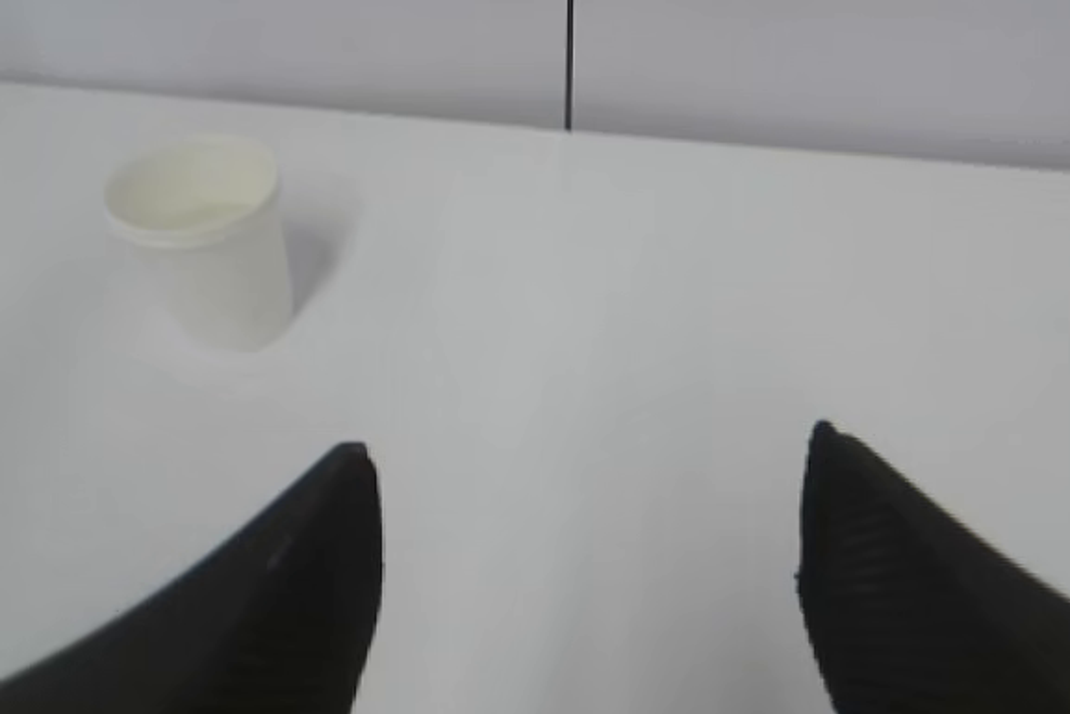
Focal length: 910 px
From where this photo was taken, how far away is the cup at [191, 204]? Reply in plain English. The camera is separated from the cup at [191, 204] by 444 millimeters.
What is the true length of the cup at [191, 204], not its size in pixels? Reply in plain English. Tip to tip, the cup at [191, 204] measures about 97 millimeters.
